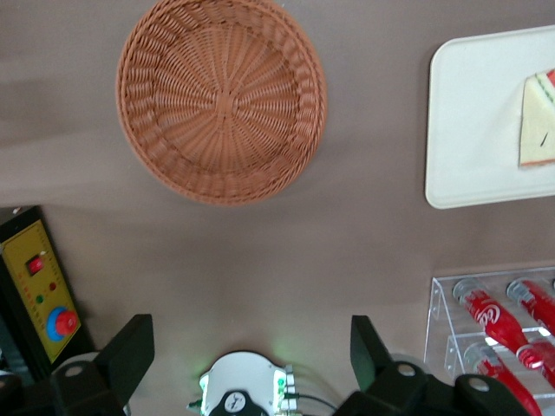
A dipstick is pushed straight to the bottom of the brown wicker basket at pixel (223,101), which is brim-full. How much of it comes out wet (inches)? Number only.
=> 1.8
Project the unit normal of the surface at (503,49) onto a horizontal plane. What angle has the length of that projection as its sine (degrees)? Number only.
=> 0
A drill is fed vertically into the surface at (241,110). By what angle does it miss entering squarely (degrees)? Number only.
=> 2
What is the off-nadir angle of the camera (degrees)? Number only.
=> 22
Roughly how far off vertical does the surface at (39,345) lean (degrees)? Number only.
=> 18
